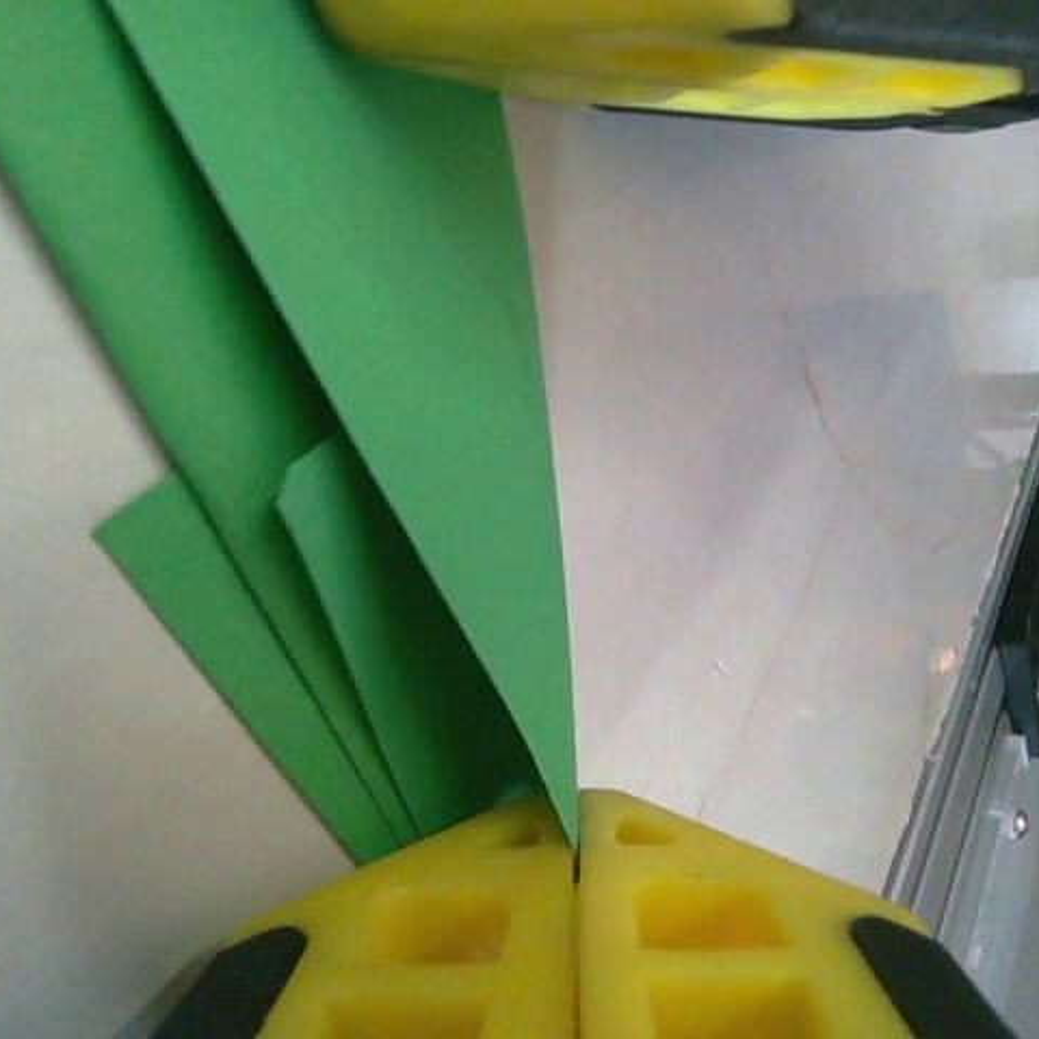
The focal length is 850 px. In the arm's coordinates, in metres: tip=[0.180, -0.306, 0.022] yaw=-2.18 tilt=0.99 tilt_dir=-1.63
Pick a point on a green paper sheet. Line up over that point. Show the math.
Green paper sheet: at (50, 85)
Going straight down, the gripper lands at: (516, 818)
Offset right in the image: about -0.051 m
Offset up in the image: about 0.064 m
Image right, in the arm's axes = (cos(yaw), sin(yaw)) = (cos(-2.18), sin(-2.18)) = (-0.572, -0.820)
Image up, in the arm's axes = (-sin(yaw), cos(yaw)) = (0.820, -0.572)
Move = offset right * image right + offset up * image up = -0.051 * (-0.572, -0.820) + 0.064 * (0.820, -0.572) = (0.082, 0.005) m
Target = tip + move = (0.180, -0.306) + (0.082, 0.005) = (0.262, -0.301) m
Distance to move = sqrt(0.082^2 + 0.005^2) = 0.082 m
Lined up to begin with (within 0.02 m)? 0.082 >= 0.02, so no
